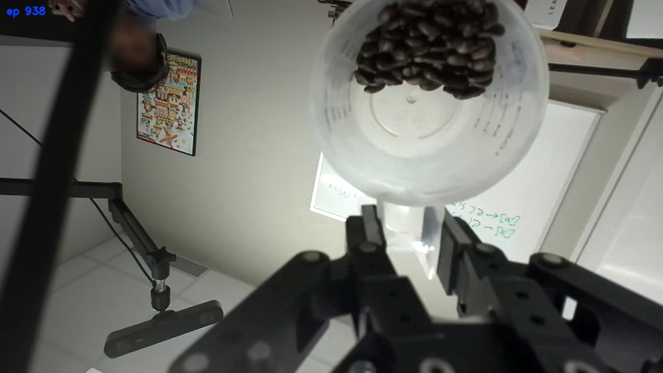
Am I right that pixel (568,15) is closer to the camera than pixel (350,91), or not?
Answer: no
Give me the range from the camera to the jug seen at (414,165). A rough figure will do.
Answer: 164 millimetres
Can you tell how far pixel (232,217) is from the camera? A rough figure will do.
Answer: 2908 millimetres
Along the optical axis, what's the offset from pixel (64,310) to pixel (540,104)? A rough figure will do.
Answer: -2499 millimetres
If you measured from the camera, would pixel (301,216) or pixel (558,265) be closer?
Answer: pixel (558,265)
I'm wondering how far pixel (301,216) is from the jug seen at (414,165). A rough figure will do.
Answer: 2534 millimetres
